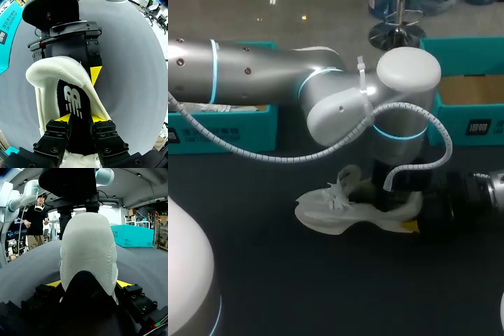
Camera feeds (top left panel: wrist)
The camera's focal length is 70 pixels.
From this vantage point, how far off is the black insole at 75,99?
11.7 cm
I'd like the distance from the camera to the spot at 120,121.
16.4 cm
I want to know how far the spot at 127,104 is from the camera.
16.4 cm
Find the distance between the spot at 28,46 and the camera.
9.8 cm
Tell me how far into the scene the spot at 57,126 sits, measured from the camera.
7.0 cm
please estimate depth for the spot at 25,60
15.5 cm
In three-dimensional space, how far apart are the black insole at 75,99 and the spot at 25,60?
18.2 cm
